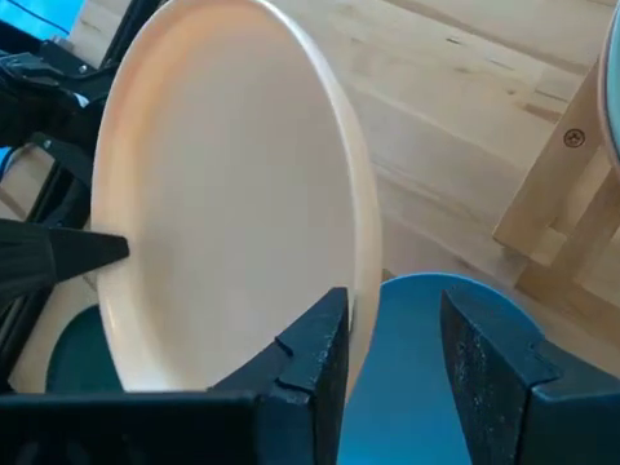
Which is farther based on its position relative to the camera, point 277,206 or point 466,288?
point 466,288

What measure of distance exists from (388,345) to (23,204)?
1.821 ft

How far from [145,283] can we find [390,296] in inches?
7.66

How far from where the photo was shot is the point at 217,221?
20.3cm

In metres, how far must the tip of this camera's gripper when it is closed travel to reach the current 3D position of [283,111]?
0.09

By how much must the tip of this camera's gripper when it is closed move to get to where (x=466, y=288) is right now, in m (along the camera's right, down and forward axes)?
(0.101, 0.025, 0.212)

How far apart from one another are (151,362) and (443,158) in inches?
11.00

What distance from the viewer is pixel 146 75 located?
8.63 inches

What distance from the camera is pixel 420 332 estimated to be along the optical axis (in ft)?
1.15

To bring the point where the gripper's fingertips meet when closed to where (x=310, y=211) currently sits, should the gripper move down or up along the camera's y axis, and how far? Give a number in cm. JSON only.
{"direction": "up", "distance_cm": 2.7}

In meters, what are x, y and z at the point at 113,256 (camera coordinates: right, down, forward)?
(-0.105, 0.013, 0.238)

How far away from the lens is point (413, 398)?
0.35 m

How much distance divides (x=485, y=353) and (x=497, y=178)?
307mm

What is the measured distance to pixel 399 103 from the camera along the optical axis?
39.0cm

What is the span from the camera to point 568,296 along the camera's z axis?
310mm

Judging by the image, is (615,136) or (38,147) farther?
(38,147)

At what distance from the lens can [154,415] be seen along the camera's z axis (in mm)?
36

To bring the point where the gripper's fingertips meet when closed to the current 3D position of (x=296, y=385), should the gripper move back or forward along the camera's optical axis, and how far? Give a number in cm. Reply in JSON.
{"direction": "back", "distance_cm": 4.7}

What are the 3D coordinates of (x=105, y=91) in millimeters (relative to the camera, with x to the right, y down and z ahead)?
(-240, -168, 524)

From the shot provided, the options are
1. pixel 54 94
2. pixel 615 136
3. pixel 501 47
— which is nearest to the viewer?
pixel 615 136

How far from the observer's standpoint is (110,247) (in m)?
0.24

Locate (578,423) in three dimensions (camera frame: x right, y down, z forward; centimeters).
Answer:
(3.2, 2.3, 4.7)

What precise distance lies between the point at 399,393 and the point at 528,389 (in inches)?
12.67

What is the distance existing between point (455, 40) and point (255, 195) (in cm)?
29.2

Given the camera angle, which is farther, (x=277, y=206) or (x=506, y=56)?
(x=506, y=56)

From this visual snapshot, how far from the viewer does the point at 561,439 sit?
0.05 meters

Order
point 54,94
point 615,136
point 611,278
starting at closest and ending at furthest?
1. point 615,136
2. point 611,278
3. point 54,94
